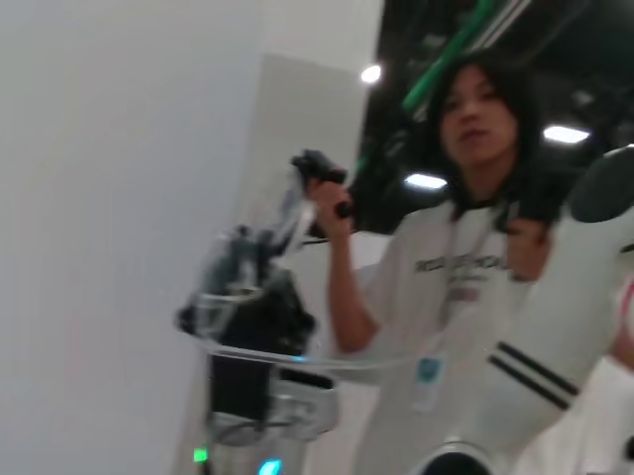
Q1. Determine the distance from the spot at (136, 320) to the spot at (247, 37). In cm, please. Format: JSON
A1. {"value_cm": 45.0}

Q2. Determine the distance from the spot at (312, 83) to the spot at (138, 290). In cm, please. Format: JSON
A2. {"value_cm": 129.8}

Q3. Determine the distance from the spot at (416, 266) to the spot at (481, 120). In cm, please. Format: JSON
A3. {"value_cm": 29.8}

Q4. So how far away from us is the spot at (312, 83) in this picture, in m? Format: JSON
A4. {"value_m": 1.952}

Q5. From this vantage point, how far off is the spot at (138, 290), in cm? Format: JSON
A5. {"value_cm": 81.3}

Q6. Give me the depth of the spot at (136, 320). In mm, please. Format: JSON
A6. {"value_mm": 806}

